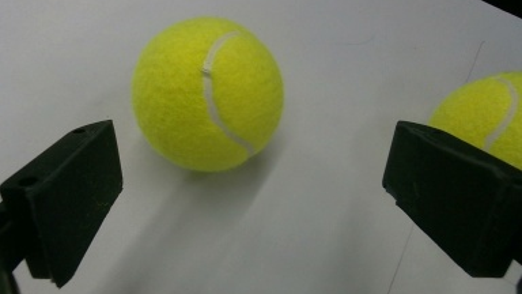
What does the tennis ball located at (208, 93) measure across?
6.0 cm
